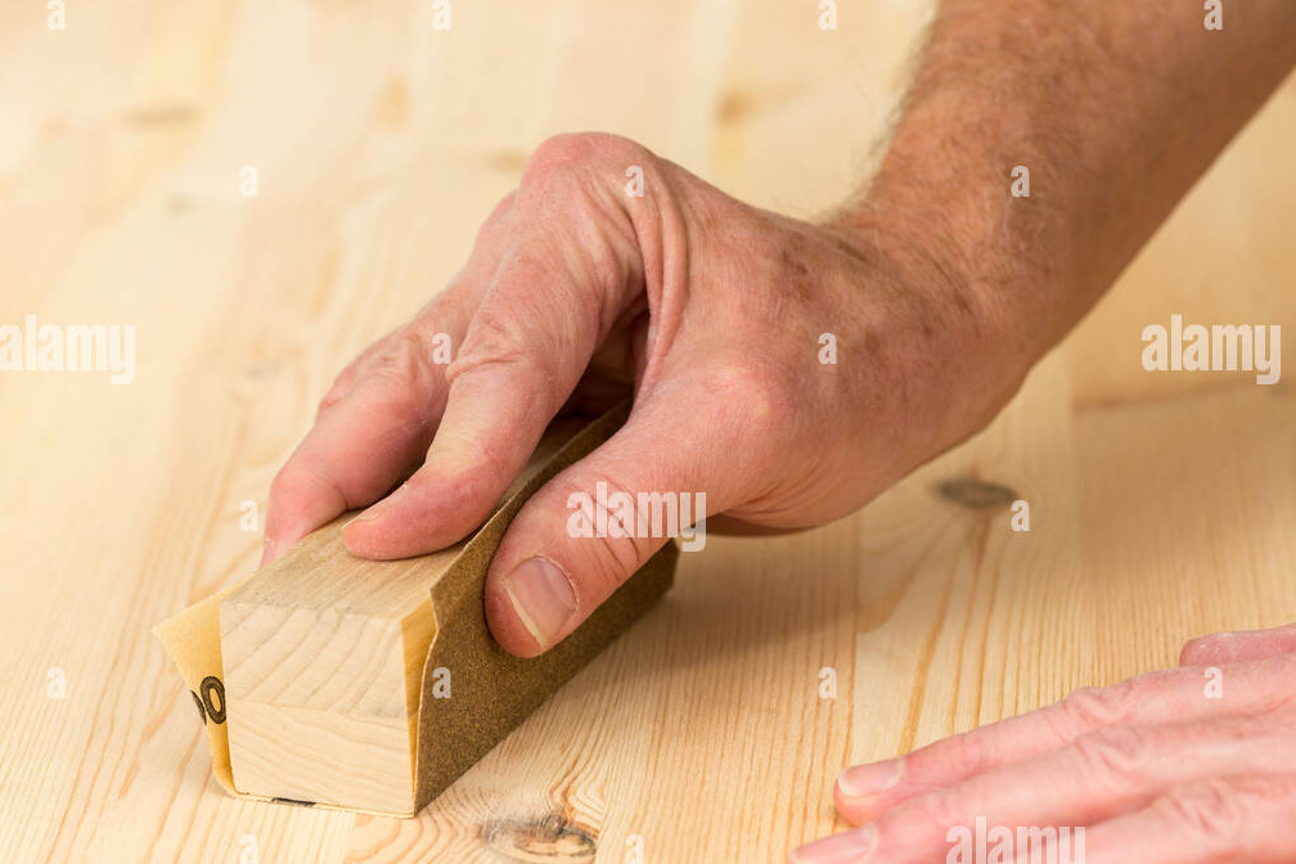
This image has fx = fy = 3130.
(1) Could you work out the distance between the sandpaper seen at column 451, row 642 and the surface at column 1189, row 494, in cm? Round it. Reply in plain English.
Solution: Straight-line distance, the sandpaper seen at column 451, row 642 to the surface at column 1189, row 494: 23 centimeters.
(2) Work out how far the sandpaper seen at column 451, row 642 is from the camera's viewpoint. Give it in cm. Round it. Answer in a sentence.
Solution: The sandpaper seen at column 451, row 642 is at a depth of 69 centimeters.
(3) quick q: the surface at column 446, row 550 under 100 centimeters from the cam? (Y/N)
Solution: Y.
